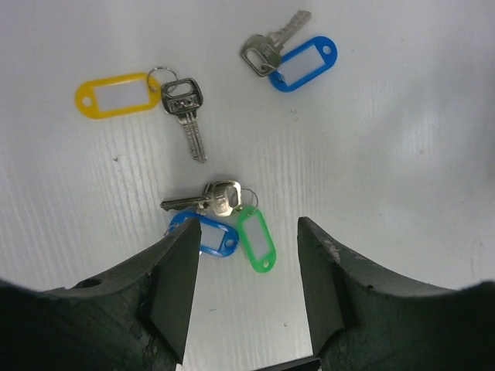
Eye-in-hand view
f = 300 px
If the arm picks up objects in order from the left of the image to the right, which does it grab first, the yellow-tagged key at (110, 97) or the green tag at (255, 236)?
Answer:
the yellow-tagged key
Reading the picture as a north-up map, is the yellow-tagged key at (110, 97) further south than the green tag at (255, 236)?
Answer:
no
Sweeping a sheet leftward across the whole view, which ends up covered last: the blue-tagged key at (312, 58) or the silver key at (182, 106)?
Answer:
the silver key
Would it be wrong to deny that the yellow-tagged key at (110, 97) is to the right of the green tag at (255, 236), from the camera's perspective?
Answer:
no
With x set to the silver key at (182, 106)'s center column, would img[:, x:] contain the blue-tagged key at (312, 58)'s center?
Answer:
yes
